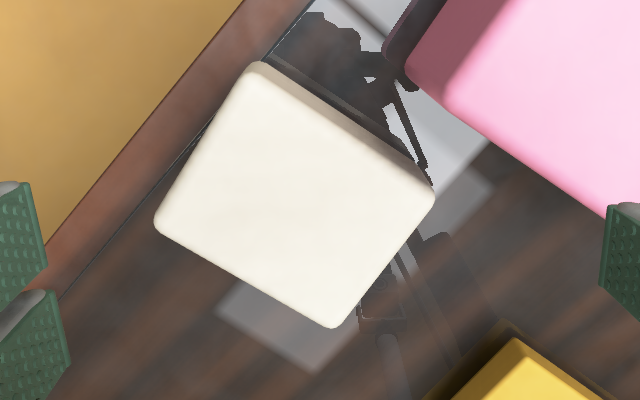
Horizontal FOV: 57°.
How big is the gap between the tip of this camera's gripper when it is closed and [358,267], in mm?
140

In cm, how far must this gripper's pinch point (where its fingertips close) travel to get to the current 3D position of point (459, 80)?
10.3

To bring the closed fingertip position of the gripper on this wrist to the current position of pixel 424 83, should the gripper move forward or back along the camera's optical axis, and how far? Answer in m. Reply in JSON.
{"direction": "forward", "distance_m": 0.098}

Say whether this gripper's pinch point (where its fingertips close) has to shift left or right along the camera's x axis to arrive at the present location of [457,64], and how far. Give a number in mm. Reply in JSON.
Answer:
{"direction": "right", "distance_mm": 54}

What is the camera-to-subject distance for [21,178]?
3.355 ft

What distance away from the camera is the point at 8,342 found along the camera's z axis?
5.91 inches

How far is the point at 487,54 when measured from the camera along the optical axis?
0.748ft

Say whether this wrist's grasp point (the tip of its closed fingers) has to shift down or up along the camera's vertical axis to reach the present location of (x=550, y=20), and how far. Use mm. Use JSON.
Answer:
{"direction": "up", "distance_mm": 87}

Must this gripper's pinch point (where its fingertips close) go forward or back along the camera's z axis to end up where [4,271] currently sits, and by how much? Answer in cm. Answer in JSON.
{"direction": "back", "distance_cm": 2.5}

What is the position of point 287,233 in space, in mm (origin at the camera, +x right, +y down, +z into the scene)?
(-17, 17, 305)

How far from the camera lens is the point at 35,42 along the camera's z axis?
0.95 m

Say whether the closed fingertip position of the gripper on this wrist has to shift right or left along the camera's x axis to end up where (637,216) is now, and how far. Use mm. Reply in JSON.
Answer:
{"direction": "right", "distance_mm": 84}

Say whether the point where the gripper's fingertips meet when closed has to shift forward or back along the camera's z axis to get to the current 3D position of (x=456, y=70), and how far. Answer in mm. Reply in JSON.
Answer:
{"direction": "forward", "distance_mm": 61}

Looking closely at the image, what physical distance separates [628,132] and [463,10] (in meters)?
0.09

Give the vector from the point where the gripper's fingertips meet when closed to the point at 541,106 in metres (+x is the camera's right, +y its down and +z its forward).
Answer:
(0.087, -0.056, 0.060)

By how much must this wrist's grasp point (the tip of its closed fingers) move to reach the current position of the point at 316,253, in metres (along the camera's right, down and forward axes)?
(-0.004, 0.010, 0.134)

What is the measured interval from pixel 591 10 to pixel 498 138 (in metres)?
0.06

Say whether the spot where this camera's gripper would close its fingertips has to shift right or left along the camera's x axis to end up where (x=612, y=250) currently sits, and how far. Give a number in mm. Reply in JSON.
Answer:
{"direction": "right", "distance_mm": 82}

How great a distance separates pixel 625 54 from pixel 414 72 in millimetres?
100

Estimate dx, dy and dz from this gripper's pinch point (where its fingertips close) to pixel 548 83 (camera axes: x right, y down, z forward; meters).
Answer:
(0.088, -0.064, 0.057)
